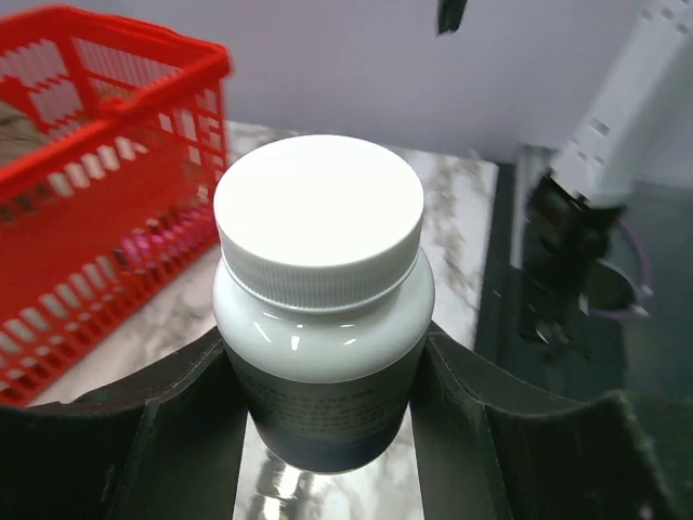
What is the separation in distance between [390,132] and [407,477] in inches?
23.39

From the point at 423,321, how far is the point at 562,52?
0.683 m

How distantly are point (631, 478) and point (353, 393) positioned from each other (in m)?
0.059

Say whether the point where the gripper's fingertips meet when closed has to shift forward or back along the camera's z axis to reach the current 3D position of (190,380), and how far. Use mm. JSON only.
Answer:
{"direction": "back", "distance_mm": 64}

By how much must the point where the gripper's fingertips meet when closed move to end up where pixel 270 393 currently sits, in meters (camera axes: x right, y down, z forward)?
(-0.011, 0.009, -0.058)

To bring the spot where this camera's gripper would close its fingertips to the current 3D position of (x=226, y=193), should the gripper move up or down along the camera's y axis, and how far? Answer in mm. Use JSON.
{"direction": "up", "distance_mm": 32}

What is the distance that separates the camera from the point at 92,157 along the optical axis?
1.216ft

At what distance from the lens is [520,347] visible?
1.536 feet

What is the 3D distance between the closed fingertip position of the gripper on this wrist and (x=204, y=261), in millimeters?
454

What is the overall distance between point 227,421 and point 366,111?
0.733 metres

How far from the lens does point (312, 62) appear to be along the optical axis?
73.2cm

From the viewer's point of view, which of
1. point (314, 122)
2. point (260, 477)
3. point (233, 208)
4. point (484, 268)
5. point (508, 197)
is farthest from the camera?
point (314, 122)

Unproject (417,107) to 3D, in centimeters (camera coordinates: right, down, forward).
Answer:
(11.8, -27.3, 73.4)

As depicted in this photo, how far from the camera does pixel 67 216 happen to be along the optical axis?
1.198ft

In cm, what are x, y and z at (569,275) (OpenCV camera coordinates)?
(25.1, 1.2, 48.1)

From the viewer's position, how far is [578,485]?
0.142ft

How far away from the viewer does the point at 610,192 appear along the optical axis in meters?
0.392

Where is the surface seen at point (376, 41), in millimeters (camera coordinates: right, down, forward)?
(43, -359, 677)

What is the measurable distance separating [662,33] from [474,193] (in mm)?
353

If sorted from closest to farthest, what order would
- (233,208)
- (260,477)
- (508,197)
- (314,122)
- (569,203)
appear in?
(233,208)
(260,477)
(569,203)
(508,197)
(314,122)

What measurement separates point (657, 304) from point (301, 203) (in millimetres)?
576

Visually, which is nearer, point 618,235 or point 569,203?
point 569,203

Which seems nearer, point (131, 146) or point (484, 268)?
point (131, 146)

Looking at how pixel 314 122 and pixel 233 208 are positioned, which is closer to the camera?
pixel 233 208

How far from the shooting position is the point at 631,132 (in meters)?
0.352

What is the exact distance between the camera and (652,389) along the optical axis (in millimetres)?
431

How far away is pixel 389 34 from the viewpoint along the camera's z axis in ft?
2.179
